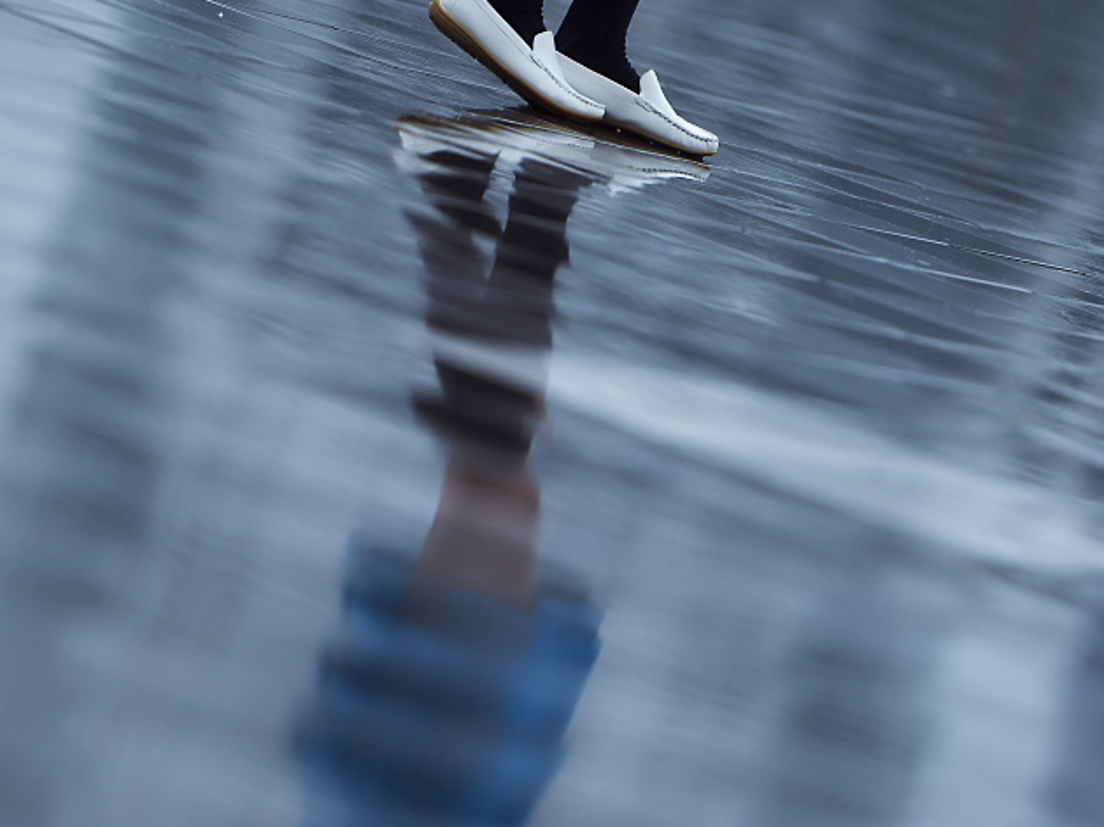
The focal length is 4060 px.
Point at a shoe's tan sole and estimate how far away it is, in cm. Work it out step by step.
Pixel: (500, 70)
Opposite edges: (428, 11), (601, 125)
Size in pixels = sqrt((601 - 428)**2 + (125 - 11)**2) = 207 px
Physical size ~ 23.1 cm
Depth = focal length * physical size / size in pixels = 4060 * 23.1 / 207 = 453.1 cm
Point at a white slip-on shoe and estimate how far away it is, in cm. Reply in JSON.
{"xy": [509, 51], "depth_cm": 451.5}
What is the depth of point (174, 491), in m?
2.945
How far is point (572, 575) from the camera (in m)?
3.032
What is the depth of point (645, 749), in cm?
283.4
